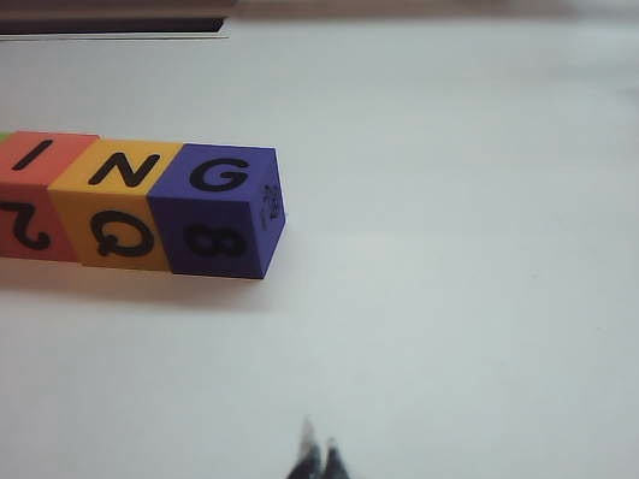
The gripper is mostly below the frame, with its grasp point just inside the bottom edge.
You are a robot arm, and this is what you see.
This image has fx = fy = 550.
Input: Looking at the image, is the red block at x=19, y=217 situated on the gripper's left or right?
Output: Left.
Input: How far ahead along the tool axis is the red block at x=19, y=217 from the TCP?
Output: 18.8cm.
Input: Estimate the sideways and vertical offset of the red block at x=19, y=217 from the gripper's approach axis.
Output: Left: 18.0cm, down: 5.5cm.
